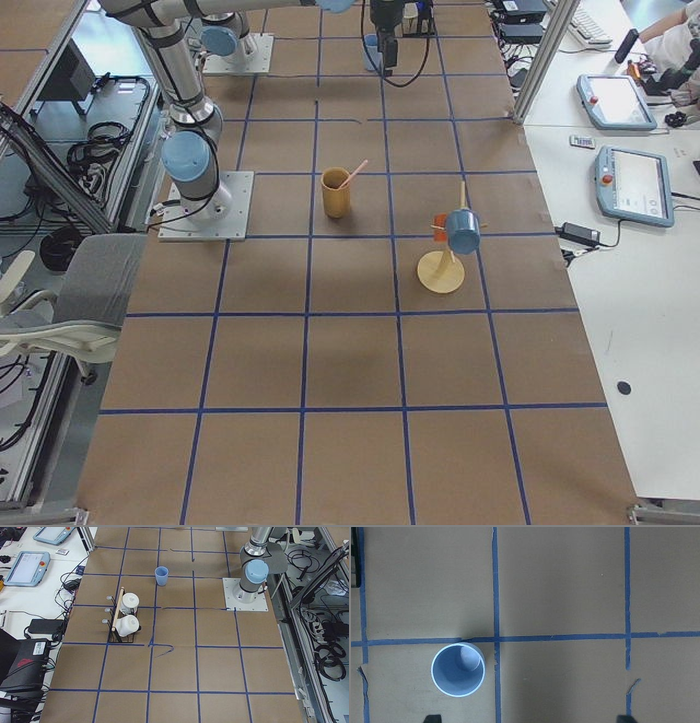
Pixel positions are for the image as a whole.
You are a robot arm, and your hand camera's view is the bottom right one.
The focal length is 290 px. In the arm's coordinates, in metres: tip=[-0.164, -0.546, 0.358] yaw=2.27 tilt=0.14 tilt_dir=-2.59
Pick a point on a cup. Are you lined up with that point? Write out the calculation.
Cup: at (458, 670)
Where the gripper would land: (509, 656)
Offset right in the picture ~ -0.094 m
Offset up in the picture ~ -0.023 m
Picture right, in the arm's axes = (cos(yaw), sin(yaw)) = (cos(2.27), sin(2.27)) = (-0.644, 0.765)
Picture up, in the arm's axes = (-sin(yaw), cos(yaw)) = (-0.765, -0.644)
Move = offset right * picture right + offset up * picture up = -0.094 * (-0.644, 0.765) + (-0.023) * (-0.765, -0.644) = (0.078, -0.057) m
New position = tip + move = (-0.164, -0.546) + (0.078, -0.057) = (-0.086, -0.603) m
Length of the move = sqrt(0.078**2 + (-0.057)**2) = 0.097 m
Lined up (within 0.02 m)? 0.097 >= 0.02, so no
